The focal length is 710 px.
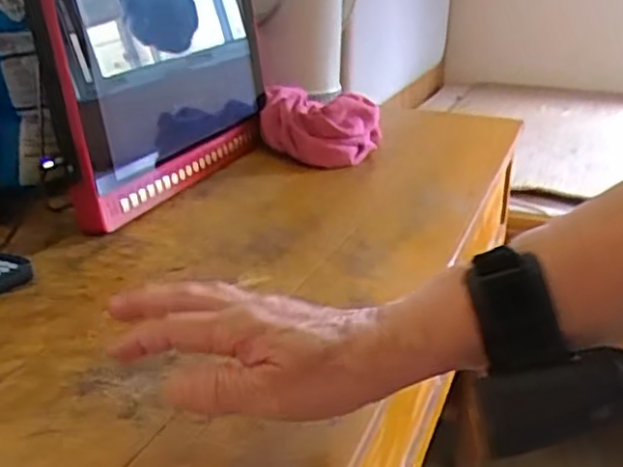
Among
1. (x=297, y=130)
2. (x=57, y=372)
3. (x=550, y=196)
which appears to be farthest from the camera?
(x=550, y=196)

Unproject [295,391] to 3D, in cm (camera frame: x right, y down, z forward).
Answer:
(-0.7, 7.3, 33.3)

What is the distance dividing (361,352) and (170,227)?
38.8cm

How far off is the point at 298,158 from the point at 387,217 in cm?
20.1

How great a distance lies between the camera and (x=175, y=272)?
0.595 meters

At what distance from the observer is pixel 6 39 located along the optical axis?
2.236 ft

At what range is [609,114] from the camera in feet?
6.029

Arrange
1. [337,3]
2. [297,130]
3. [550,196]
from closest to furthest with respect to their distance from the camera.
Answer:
[297,130] → [337,3] → [550,196]

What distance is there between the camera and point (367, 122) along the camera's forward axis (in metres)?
0.892

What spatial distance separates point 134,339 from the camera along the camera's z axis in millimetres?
367

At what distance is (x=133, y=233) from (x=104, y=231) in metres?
0.025

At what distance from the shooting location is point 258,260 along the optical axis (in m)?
0.618

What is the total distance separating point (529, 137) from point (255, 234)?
3.682 ft

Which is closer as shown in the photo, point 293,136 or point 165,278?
point 165,278

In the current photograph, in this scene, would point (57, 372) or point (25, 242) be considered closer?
point (57, 372)

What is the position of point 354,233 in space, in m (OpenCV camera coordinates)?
(0.041, -0.001, 0.670)

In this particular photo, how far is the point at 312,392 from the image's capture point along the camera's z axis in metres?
0.332

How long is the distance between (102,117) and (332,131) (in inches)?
73.67

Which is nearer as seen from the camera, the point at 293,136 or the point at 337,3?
the point at 293,136

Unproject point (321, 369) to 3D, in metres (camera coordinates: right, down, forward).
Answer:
(0.005, 0.063, 0.331)

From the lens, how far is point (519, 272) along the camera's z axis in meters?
0.336

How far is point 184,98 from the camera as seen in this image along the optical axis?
2.497 metres

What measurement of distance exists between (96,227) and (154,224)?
52 millimetres
